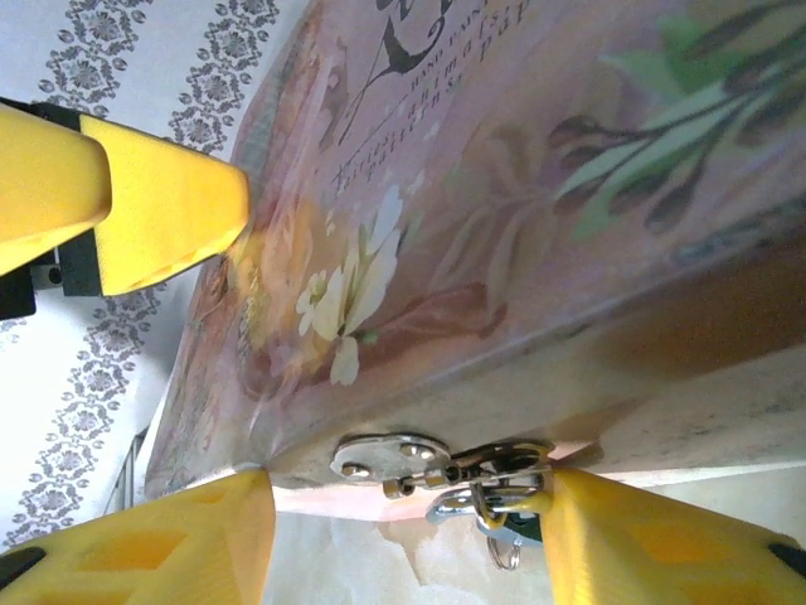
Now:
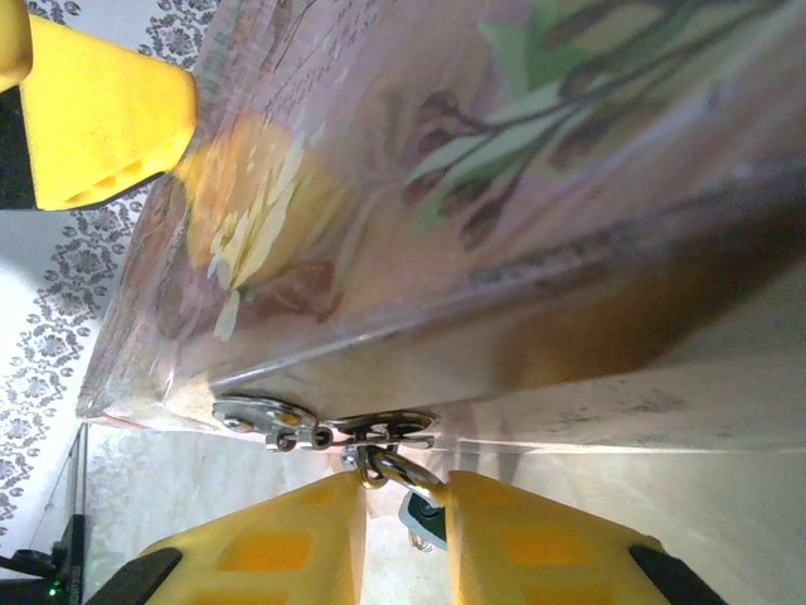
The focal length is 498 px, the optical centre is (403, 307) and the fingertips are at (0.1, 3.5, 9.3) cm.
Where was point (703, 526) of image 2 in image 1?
out of view
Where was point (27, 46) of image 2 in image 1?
[107, 189]
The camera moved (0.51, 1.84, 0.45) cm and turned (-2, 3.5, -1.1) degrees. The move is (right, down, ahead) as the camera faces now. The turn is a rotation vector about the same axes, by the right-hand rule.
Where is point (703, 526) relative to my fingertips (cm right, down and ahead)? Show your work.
Match in image 1: out of view, so can't triangulate
Estimated depth ≈ 9.0 cm
Right of the camera = (x - centre x) · depth / focal length = (703 - 403) · 9.0 / 498 = 5.4 cm
Down from the camera = (y - centre y) · depth / focal length = (526 - 307) · 9.0 / 498 = 4.0 cm
From the fingertips = (right, down, depth) - fingertips = (5.4, 4.0, 9.0) - (0.1, 3.5, 9.3) = (5.3, 0.5, -0.3) cm
If I closed now, would that point be between the fingertips? no
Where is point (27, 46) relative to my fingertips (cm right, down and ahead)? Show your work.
Match in image 1: (107, 189)
Lens distortion: small
Without the rotation = (107, 189) rotated by (2, -3.5, 1.1) degrees = (64, 159)
Shift in y = 159 - 46 = 113 px
Pixels from centre = 159 - 307 = -148 px
Depth = (focal length · move down - pixels from centre · move ahead) / shift = (498 · 1.84 - (-148) · 0.45) / 113 = (916.32 - (-66.6)) / 113 = 982.92 / 113 = 8.7 cm
Right of the camera = (x - centre x) · depth / focal length = (27 - 403) · 8.7 / 498 = -6.6 cm
Down from the camera = (y - centre y) · depth / focal length = (46 - 307) · 8.7 / 498 = -4.6 cm
From the fingertips = (right, down, depth) - fingertips = (-6.6, -4.6, 8.7) - (0.1, 3.5, 9.3) = (-6.7, -8.1, -0.6) cm
If I closed now, would that point be between the fingertips? no
